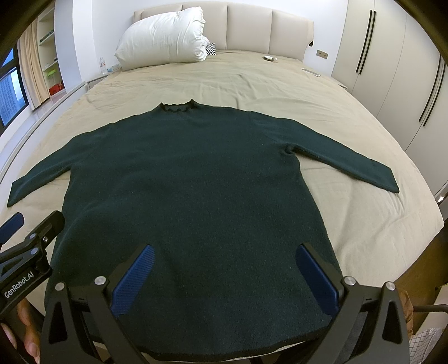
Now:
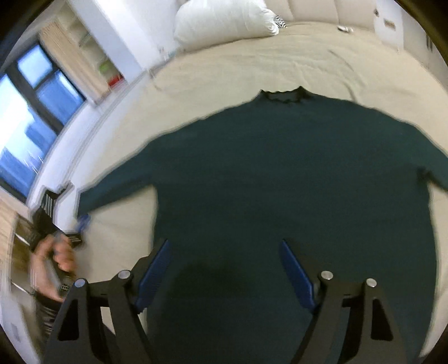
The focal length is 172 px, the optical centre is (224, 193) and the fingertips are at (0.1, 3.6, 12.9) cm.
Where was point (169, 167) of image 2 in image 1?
[82, 157]
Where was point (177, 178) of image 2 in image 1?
[86, 164]
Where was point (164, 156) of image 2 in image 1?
[80, 150]
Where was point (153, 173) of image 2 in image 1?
[71, 162]
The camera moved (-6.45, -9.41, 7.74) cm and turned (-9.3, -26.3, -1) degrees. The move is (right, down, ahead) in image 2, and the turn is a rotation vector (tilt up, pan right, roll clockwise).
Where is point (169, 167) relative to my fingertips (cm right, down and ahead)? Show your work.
In image 1: (82, 157)
Lens distortion: too large to triangulate
Depth ~ 30.4 cm
Right of the camera ~ -10.2 cm
Down from the camera ~ -4.8 cm
From the fingertips = (right, down, depth) - fingertips = (-10.2, -4.8, 30.4) - (0.1, 3.6, 12.9) = (-10.3, -8.4, 17.5) cm
If I closed now, would that point be between the fingertips? no
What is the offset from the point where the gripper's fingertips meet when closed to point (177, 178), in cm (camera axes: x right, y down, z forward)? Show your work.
In image 1: (86, 164)
Lens distortion: too large to triangulate
Depth ~ 28.5 cm
Right of the camera ~ -8.1 cm
Down from the camera ~ -2.5 cm
From the fingertips = (right, down, depth) - fingertips = (-8.1, -2.5, 28.5) - (0.1, 3.6, 12.9) = (-8.2, -6.1, 15.6) cm
If I closed now, would that point be between the fingertips? no
